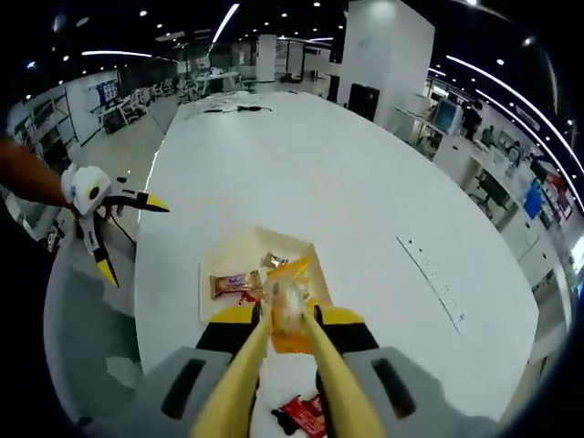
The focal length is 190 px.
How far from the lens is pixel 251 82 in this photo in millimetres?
4801

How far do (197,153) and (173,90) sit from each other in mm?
6367

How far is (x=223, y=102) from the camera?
1.101 metres

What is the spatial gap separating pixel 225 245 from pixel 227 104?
3.688 feet

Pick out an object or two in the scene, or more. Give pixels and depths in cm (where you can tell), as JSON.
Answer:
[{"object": "orange-yellow snack packet", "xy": [286, 305]}, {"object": "red snacks", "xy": [306, 415]}, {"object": "tray", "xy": [239, 254], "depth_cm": 34.6}]

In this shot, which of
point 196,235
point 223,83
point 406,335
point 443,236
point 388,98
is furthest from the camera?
point 223,83

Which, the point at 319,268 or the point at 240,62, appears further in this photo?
the point at 240,62

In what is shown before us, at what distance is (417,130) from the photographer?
7.860 ft

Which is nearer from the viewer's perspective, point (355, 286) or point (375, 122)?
point (355, 286)

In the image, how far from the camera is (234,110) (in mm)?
993

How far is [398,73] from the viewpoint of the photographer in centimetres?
175.3

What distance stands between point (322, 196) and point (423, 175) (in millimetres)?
507

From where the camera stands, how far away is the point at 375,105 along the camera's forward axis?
7.108 ft

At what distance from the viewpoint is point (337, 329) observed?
0.251 ft

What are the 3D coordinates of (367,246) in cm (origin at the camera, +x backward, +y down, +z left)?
(-38.4, 5.5, -16.6)

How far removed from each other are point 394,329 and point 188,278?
15.04 inches

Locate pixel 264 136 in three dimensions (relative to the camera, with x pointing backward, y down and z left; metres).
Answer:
(-0.720, -0.341, 0.101)

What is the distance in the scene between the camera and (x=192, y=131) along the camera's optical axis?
76.4 cm
